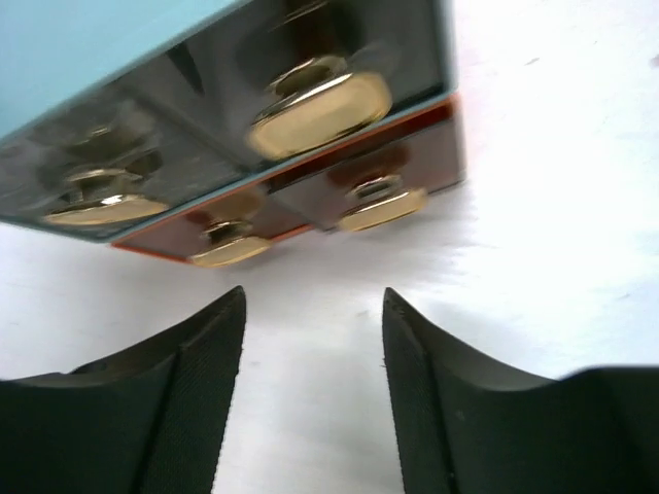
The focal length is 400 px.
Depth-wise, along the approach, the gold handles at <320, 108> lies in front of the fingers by 0.015 metres.
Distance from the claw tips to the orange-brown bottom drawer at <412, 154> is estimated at 0.072 metres.
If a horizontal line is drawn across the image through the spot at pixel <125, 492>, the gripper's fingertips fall above it.
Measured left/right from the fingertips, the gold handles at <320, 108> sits 0.004 metres right.
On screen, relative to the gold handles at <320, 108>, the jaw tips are lower.
